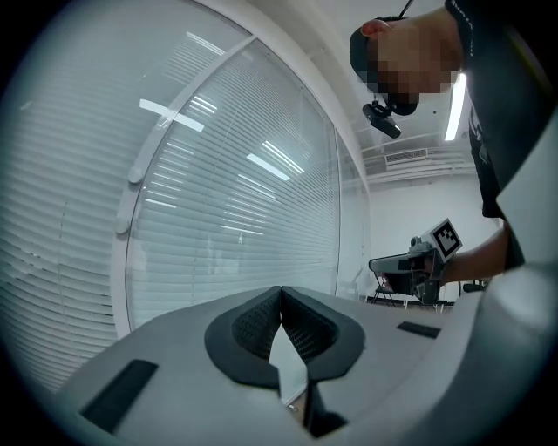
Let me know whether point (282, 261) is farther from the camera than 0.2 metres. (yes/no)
yes
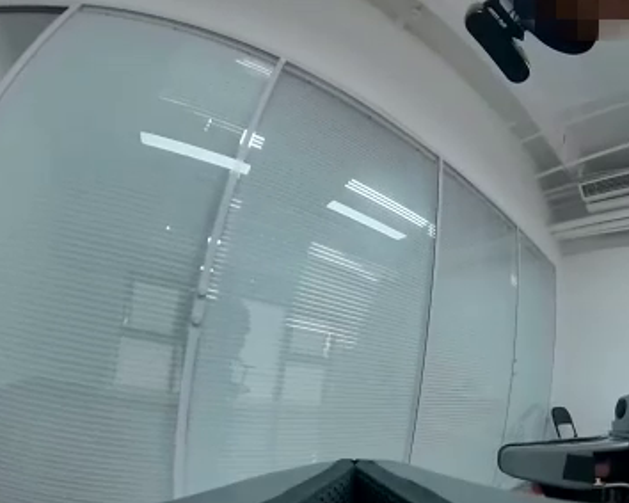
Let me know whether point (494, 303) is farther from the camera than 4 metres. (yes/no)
no
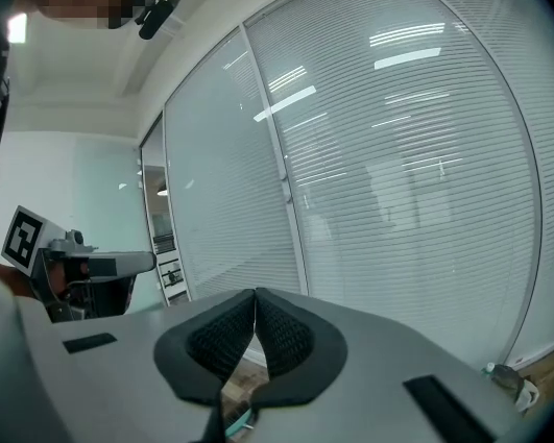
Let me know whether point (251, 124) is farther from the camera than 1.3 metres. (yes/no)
no
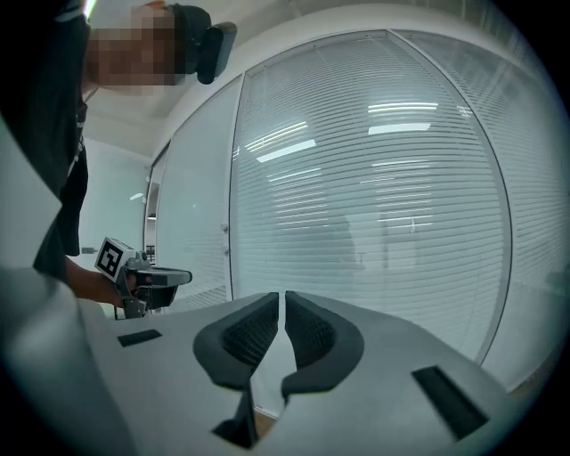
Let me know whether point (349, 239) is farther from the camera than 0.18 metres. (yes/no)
yes
